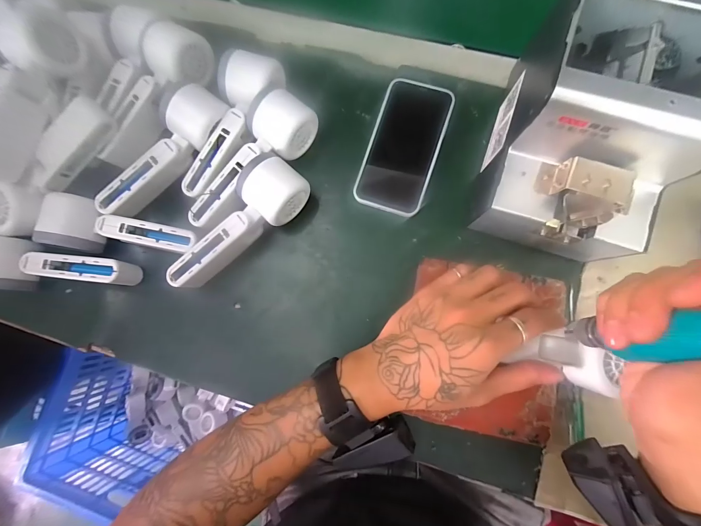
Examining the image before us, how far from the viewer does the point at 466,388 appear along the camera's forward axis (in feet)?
0.771

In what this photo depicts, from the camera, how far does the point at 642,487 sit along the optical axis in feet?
0.684

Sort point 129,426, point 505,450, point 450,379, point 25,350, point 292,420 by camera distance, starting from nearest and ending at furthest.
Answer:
point 450,379 → point 292,420 → point 505,450 → point 25,350 → point 129,426

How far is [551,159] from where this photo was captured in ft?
0.872

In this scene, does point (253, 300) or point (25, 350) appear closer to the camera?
point (253, 300)

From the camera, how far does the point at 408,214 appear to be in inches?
13.54

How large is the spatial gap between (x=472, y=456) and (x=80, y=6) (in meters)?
0.594

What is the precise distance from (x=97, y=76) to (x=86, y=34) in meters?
0.037

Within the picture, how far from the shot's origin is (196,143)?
33.3 centimetres

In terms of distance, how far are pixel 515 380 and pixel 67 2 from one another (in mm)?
536

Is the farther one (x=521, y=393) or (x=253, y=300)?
(x=253, y=300)

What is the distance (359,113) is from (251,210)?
0.545 feet

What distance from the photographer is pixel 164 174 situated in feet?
1.106

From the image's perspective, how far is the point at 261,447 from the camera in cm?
26.0

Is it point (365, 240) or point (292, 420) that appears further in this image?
point (365, 240)

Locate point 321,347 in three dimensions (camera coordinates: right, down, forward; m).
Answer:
(-0.031, 0.089, 0.341)

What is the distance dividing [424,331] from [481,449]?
163 mm

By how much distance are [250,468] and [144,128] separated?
0.355 m

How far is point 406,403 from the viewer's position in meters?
0.251

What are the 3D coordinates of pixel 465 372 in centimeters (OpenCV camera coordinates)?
(8.3, 7.9, 23.1)

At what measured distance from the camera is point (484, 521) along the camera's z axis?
41.5 centimetres

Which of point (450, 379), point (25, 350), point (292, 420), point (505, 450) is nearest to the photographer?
point (450, 379)

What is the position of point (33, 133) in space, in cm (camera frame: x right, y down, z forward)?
(-30.5, -12.5, 31.1)
